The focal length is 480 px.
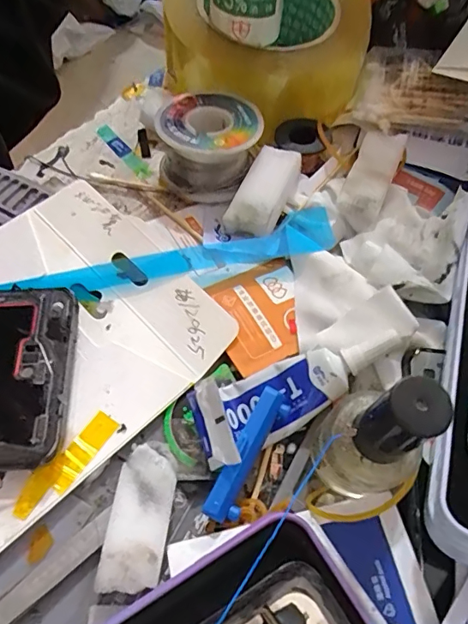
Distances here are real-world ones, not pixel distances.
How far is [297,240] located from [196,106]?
8.8 cm

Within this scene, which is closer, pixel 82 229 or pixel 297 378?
pixel 297 378

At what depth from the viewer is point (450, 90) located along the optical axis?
26.3cm

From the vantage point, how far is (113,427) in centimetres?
18.7

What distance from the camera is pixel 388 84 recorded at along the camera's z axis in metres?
0.267

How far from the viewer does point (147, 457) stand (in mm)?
175

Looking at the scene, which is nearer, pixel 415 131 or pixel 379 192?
pixel 379 192

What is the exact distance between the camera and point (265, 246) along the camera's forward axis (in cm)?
23.4

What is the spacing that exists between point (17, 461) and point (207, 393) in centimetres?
7.0

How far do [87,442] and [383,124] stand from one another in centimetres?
21.6

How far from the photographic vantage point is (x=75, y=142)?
0.275 meters

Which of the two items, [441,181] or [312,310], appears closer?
[312,310]

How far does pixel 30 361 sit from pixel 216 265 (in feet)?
0.303

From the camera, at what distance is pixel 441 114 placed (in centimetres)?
26.8

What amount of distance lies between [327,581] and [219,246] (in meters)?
0.147

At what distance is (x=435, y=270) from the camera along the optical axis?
0.222m

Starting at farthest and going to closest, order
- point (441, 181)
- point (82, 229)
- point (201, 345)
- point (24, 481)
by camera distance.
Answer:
point (441, 181) → point (82, 229) → point (201, 345) → point (24, 481)

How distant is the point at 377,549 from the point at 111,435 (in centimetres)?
10.5

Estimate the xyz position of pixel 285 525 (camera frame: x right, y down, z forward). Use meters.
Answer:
(0.017, 0.069, 0.155)

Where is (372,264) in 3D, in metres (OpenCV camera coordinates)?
(0.062, -0.021, 0.214)

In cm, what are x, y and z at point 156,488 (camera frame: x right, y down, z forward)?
(-2.7, 6.2, 17.0)

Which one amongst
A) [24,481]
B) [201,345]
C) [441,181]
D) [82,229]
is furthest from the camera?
[441,181]

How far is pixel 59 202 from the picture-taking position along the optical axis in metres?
0.235
